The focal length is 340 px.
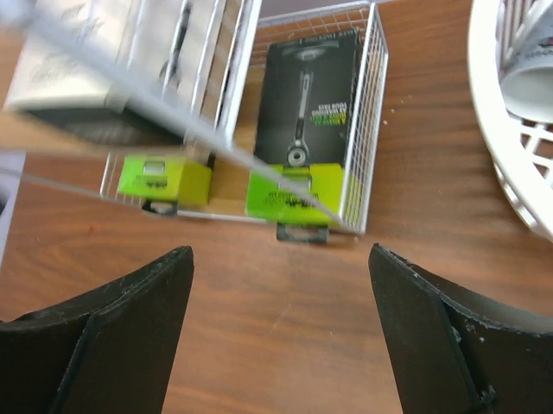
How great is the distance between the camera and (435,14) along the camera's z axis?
34.9 centimetres

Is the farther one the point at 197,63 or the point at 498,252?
the point at 498,252

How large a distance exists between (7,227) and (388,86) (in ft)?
2.317

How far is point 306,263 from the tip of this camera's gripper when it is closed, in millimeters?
219

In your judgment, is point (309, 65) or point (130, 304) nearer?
point (130, 304)

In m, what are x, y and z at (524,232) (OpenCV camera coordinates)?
(0.204, 0.017, 0.284)

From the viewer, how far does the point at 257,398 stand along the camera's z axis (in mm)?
361

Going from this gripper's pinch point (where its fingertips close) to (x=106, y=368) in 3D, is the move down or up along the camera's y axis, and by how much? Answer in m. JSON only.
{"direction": "down", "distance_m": 0.018}

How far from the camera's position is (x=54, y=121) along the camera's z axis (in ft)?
0.383

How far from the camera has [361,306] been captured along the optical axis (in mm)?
331

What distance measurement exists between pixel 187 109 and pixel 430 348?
0.098m

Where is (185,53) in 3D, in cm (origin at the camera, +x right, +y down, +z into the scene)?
(-3.2, -5.3, 11.1)

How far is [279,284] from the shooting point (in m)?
0.373

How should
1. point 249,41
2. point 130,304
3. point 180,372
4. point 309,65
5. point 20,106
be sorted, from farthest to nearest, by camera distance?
1. point 180,372
2. point 309,65
3. point 249,41
4. point 20,106
5. point 130,304

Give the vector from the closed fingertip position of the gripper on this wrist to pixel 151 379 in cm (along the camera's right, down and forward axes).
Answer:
(-3.9, 3.4, -4.6)

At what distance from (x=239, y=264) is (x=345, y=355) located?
0.153m

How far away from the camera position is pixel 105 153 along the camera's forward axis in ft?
0.483

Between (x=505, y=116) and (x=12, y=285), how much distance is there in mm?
748

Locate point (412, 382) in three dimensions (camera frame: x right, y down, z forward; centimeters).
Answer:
(3.9, 5.1, 10.1)

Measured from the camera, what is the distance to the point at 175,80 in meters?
0.109

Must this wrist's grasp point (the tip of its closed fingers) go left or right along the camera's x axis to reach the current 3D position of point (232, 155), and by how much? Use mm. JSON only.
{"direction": "left", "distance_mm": 18}

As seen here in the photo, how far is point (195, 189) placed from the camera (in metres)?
0.396

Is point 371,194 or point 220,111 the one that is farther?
point 371,194

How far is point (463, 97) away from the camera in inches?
12.75

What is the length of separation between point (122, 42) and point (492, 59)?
167mm

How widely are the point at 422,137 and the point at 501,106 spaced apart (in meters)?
0.177

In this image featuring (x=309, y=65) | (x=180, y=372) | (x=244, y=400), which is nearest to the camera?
(x=309, y=65)
